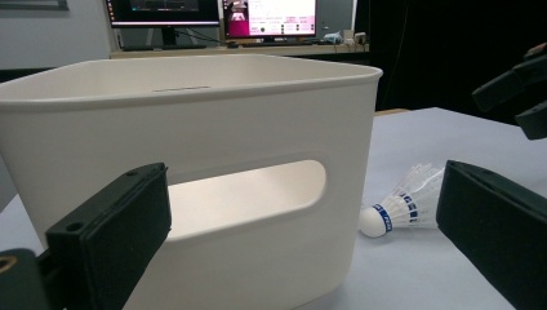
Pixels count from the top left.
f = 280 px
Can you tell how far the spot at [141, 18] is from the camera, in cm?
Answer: 151.6 cm.
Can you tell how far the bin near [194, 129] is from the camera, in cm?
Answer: 10.6 cm.
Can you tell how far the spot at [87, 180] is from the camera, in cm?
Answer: 10.0 cm.
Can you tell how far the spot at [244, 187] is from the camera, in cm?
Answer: 32.6 cm.
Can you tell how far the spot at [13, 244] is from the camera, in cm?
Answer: 24.8 cm.
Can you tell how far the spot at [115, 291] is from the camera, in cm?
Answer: 6.3 cm.
